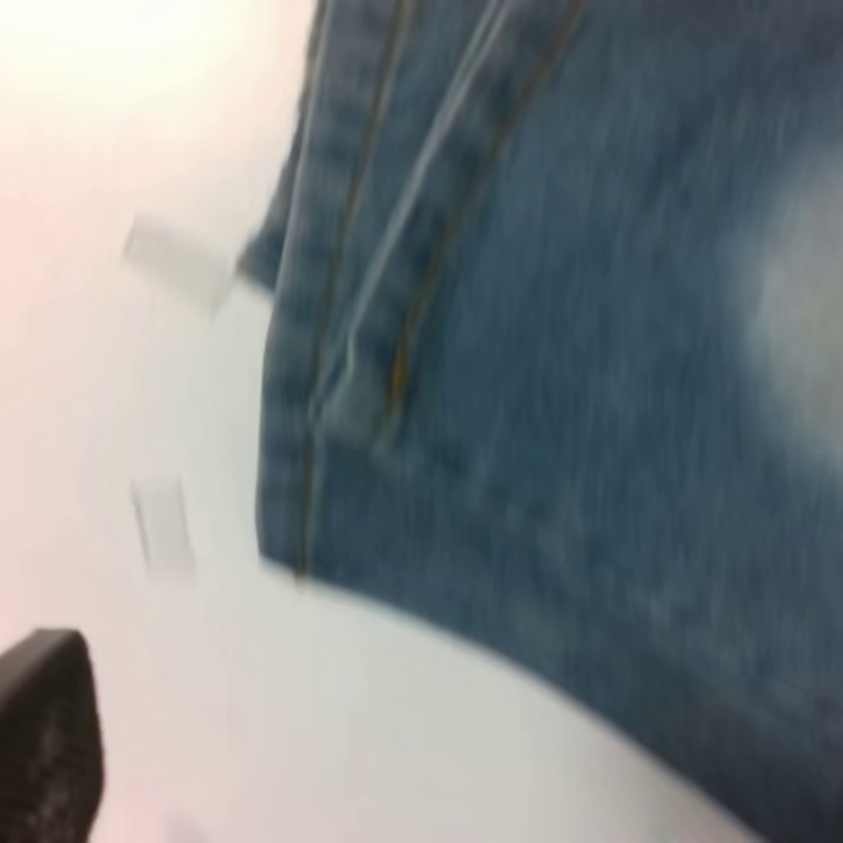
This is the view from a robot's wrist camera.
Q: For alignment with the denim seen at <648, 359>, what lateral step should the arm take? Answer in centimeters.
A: right: 4.3 centimeters
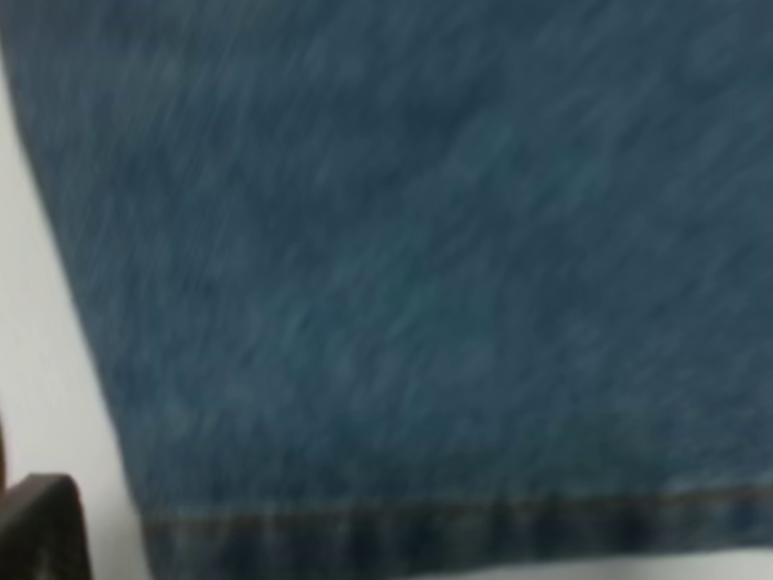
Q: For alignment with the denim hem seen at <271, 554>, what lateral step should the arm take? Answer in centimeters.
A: left: 3.6 centimeters
